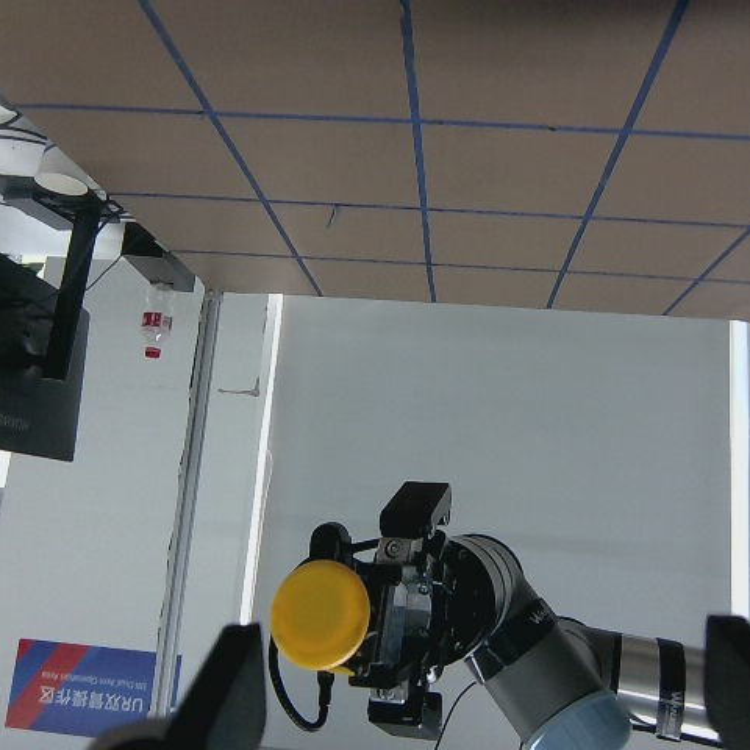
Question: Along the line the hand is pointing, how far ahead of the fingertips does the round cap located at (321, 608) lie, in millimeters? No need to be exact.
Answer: 242

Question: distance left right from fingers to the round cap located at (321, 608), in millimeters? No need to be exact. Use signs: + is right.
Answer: -73

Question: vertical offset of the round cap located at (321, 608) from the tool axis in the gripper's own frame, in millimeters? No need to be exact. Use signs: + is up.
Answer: -102

